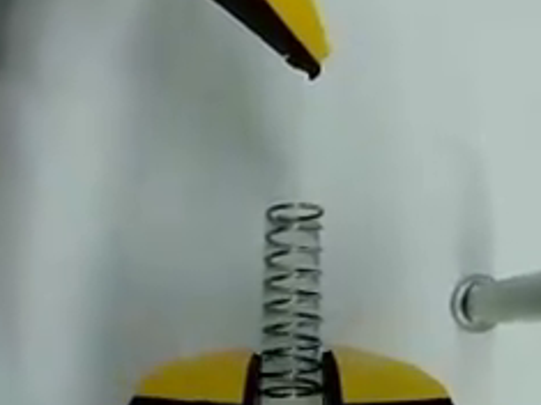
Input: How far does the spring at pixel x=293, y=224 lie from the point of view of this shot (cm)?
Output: 13.0
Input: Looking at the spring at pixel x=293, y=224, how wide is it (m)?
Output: 0.015
